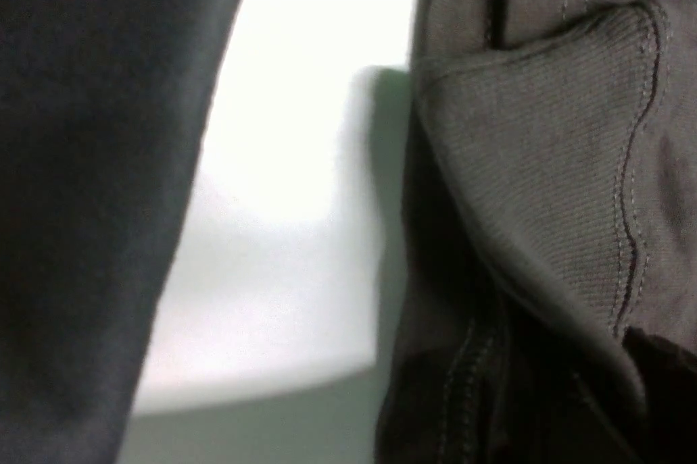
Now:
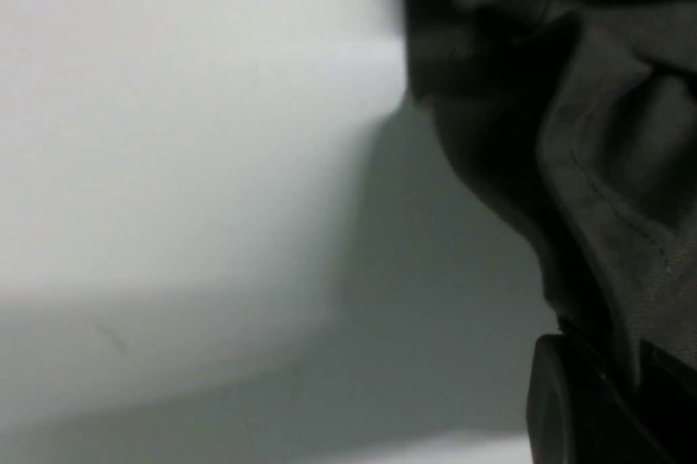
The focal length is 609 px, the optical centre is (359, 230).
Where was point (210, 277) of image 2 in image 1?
out of view
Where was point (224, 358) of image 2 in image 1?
out of view
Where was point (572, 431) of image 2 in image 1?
on the gripper
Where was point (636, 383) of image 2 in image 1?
on the gripper
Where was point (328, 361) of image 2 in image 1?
out of view
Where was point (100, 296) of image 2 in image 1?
out of view
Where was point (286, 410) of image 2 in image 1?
out of view
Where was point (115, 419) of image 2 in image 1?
out of view
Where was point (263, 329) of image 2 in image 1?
out of view
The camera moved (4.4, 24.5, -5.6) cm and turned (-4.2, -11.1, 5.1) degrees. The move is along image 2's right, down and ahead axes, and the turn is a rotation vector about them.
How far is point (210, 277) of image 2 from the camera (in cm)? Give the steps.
In image 1: out of view, so can't triangulate
Estimated depth: about 18.6 cm
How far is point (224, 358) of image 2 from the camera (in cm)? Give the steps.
In image 1: out of view, so can't triangulate
Estimated depth: about 18.9 cm
